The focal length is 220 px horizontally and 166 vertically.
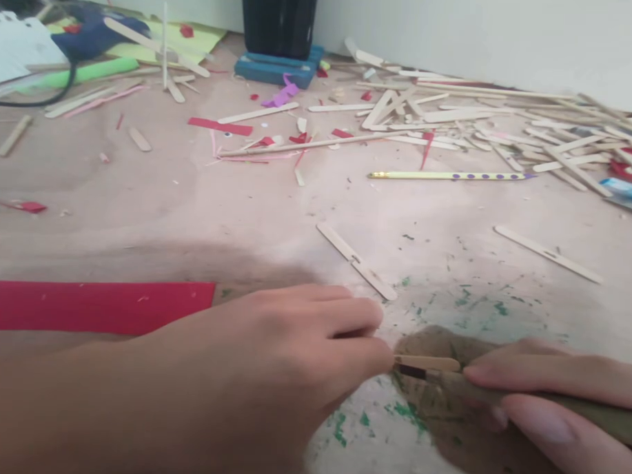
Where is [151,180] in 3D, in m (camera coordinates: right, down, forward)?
(-0.142, -0.064, 0.183)

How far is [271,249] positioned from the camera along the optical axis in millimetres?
169

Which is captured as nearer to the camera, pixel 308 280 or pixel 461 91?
pixel 308 280

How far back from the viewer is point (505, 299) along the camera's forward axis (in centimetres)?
17.5

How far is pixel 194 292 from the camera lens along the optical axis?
0.481 feet

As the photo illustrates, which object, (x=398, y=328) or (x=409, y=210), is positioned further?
(x=409, y=210)

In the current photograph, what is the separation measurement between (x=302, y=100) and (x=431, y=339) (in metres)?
0.32

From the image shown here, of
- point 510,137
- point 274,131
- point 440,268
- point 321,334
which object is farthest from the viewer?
point 510,137

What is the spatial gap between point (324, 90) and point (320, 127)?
0.269 feet

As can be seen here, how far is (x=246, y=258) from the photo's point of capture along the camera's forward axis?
0.16 metres

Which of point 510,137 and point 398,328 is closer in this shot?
point 398,328

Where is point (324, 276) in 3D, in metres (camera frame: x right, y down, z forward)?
(0.005, 0.039, 0.165)

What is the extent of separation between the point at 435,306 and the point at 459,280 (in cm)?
3.4

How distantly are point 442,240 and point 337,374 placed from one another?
0.16m

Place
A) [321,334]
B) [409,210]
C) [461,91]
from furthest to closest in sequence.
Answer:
[461,91]
[409,210]
[321,334]

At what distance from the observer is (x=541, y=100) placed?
300mm

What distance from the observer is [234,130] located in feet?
0.72

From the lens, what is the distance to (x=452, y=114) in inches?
10.60

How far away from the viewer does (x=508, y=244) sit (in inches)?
7.77

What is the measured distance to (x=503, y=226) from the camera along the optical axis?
0.20m

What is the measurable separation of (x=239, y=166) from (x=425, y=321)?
0.22m

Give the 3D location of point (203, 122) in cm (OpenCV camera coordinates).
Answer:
(-11.5, -15.3, 21.9)

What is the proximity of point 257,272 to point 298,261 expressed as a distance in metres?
0.03
